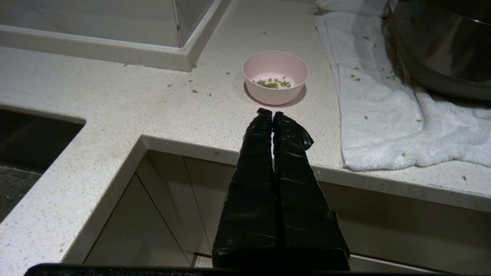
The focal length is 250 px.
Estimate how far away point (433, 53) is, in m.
0.404
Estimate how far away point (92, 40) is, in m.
0.499
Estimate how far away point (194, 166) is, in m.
0.470
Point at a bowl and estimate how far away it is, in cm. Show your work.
Pixel: (277, 67)
Edges: (244, 77), (307, 77)
Apparent size = 307 - 244 = 63 px
Physical size: about 11.6 cm
Depth = focal length * physical size / apparent size = 250 * 11.6 / 63 = 46.0 cm
